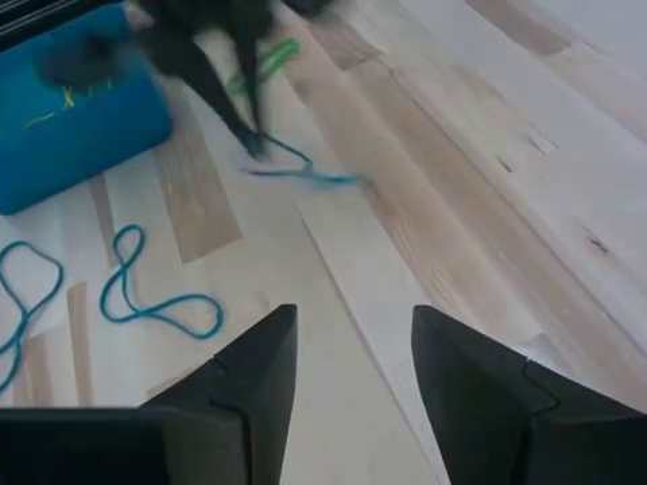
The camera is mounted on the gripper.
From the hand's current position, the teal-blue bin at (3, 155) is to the left.
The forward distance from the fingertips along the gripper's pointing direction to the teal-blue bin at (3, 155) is 23.1 centimetres.
